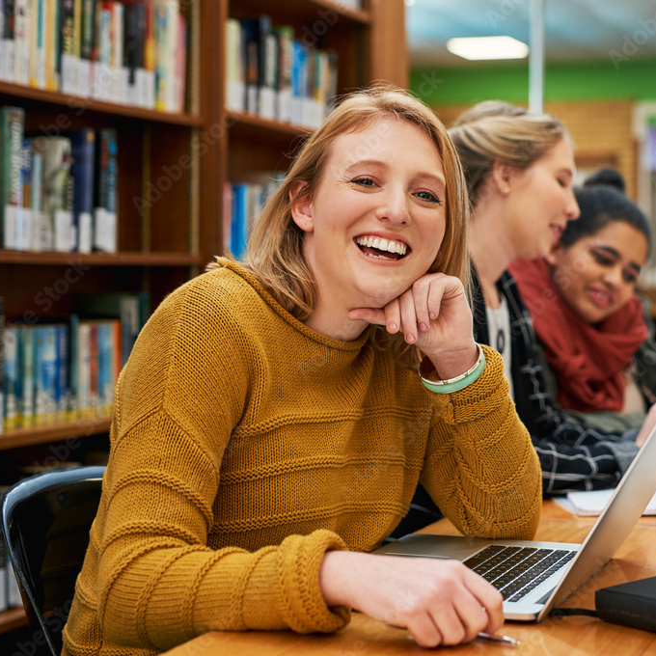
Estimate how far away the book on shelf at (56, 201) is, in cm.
226.2
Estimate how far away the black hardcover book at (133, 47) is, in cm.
243.8
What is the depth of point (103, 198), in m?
2.40
